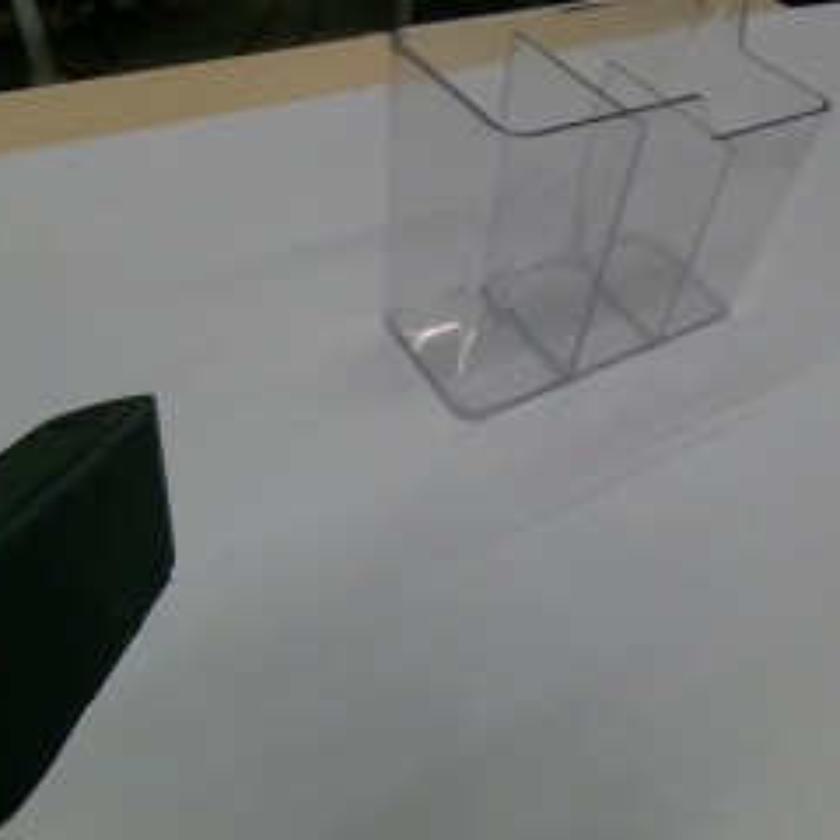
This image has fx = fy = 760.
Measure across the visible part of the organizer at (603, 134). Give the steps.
Actual span ≈ 13.1 cm
Opposite edges: (390, 210), (775, 210)
Span in pixels = 775 - 390 = 385 px
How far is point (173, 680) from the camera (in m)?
0.186
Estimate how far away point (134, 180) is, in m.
0.320
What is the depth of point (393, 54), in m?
0.200
